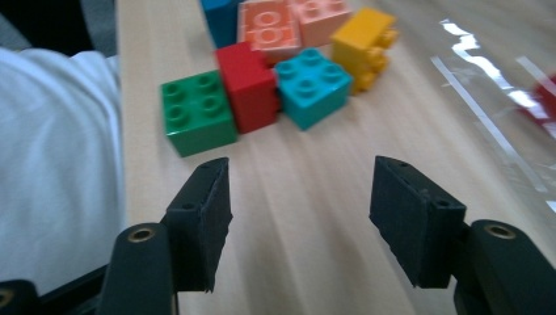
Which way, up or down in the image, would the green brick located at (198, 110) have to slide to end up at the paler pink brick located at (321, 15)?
Up.
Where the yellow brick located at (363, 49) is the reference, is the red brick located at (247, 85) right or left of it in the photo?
Left.
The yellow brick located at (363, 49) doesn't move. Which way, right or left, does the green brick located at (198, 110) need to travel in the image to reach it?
Right.
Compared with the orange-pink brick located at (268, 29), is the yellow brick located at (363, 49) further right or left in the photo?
Right.
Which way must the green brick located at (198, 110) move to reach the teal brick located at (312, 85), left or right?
Right.
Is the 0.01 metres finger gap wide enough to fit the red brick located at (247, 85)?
No.
